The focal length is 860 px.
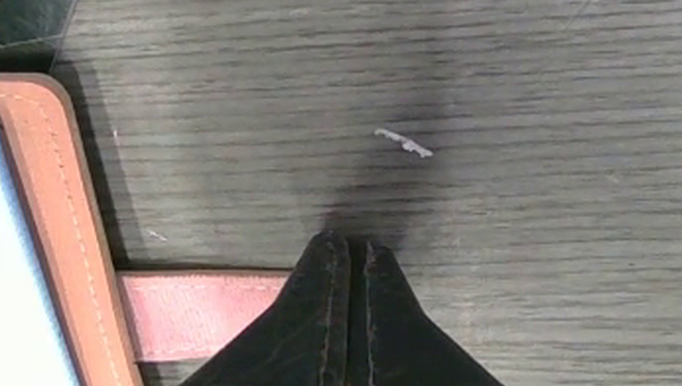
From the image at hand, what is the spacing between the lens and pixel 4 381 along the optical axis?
0.553 feet

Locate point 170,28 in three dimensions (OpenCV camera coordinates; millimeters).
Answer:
(-26, -25, 129)

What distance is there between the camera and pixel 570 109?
0.13 meters

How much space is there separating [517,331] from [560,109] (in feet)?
0.16

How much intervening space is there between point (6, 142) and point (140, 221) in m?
0.03

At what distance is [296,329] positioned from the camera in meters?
0.10

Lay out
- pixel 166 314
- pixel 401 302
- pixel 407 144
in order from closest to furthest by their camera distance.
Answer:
pixel 401 302, pixel 407 144, pixel 166 314

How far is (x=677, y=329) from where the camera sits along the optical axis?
0.15m

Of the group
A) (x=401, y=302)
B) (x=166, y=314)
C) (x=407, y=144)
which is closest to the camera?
(x=401, y=302)

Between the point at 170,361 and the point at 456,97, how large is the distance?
8.1 cm

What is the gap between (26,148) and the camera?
0.14m

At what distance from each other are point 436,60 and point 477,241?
0.04m

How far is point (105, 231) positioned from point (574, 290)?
0.277 ft

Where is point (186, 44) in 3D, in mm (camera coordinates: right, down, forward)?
(-23, -23, 130)

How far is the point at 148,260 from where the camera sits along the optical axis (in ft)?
0.52

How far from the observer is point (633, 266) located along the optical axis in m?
0.15

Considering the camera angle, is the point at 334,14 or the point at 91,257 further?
the point at 91,257

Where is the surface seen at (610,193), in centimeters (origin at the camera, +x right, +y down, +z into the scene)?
(4.4, 0.0, 13.8)

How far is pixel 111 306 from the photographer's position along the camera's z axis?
15.8cm

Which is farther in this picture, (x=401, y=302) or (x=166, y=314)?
(x=166, y=314)

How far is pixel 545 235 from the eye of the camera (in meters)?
0.14

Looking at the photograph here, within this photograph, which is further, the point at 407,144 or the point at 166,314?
the point at 166,314

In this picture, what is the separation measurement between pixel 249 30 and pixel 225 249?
0.04 meters
